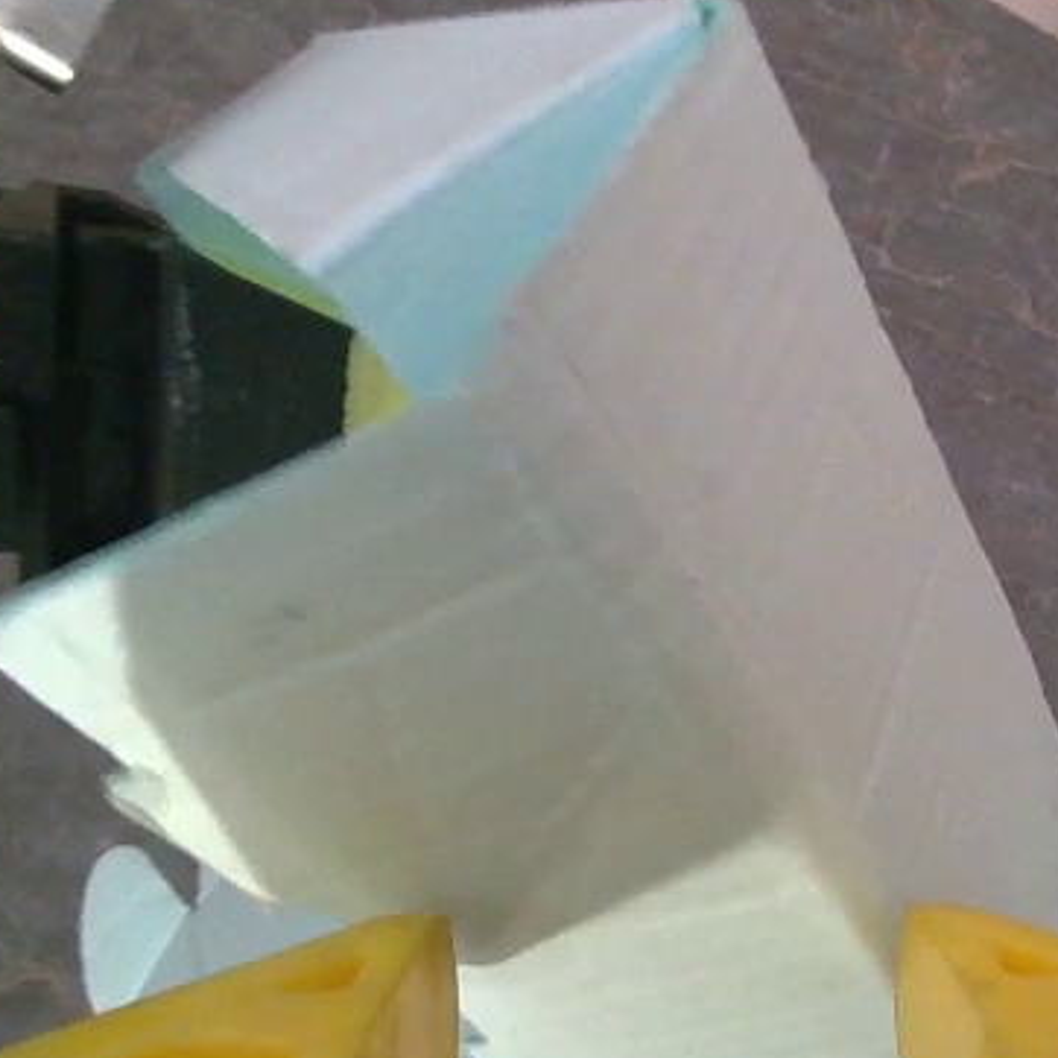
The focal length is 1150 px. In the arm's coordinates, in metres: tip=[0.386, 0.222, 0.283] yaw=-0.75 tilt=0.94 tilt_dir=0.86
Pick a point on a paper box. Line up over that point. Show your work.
Paper box: pixel (621, 664)
Where the gripper would land: (674, 960)
Gap right in the picture: about -0.002 m
Gap up in the picture: about 0.016 m
Picture right, in the arm's axes = (cos(yaw), sin(yaw)) = (cos(-0.75), sin(-0.75)) = (0.732, -0.682)
Picture up, in the arm's axes = (-sin(yaw), cos(yaw)) = (0.682, 0.732)
Move = gap right * picture right + gap up * picture up = -0.002 * (0.732, -0.682) + 0.016 * (0.682, 0.732) = (0.009, 0.013) m
New position = tip + move = (0.386, 0.222) + (0.009, 0.013) = (0.395, 0.235) m
Distance to move = sqrt(0.009^2 + 0.013^2) = 0.016 m
Lined up before the move (within 0.02 m)? 0.016 < 0.02, so yes
